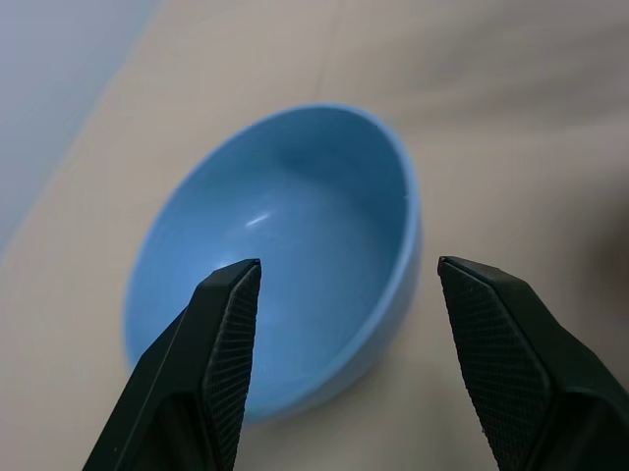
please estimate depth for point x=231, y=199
22.9 centimetres
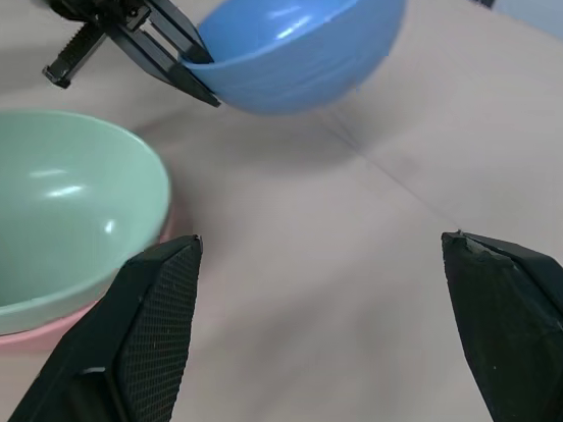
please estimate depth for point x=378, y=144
36.0 centimetres
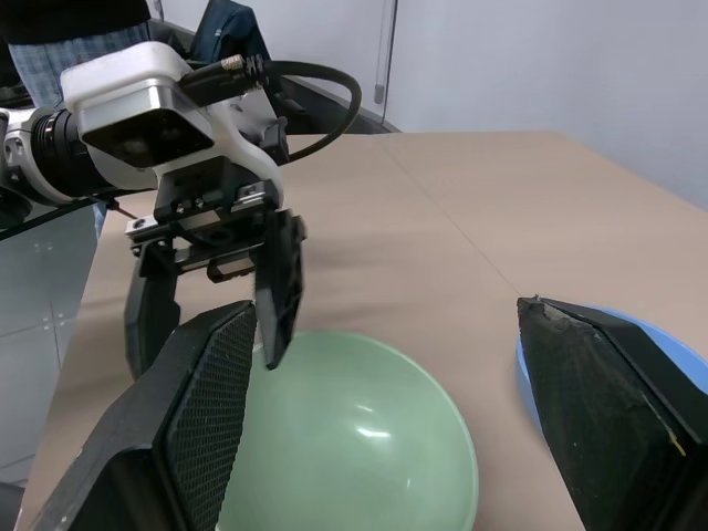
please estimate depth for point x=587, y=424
7.2 centimetres
